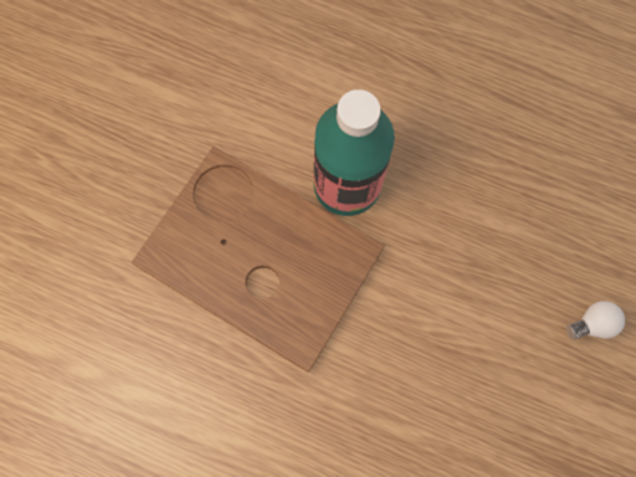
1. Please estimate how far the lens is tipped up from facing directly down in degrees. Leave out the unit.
16
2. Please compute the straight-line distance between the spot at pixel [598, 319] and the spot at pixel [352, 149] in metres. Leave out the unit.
0.25
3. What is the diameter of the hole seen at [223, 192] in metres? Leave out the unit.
0.05
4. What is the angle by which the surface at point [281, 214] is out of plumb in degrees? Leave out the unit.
90
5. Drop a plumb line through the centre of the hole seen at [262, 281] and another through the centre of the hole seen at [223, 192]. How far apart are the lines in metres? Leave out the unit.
0.09
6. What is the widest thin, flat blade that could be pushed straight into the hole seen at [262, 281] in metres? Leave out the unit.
0.03
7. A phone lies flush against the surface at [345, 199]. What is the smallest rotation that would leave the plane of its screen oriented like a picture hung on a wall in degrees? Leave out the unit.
0
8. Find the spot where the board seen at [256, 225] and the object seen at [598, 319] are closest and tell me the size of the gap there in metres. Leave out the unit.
0.17
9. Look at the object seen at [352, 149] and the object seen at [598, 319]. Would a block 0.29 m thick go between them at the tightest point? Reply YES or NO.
NO
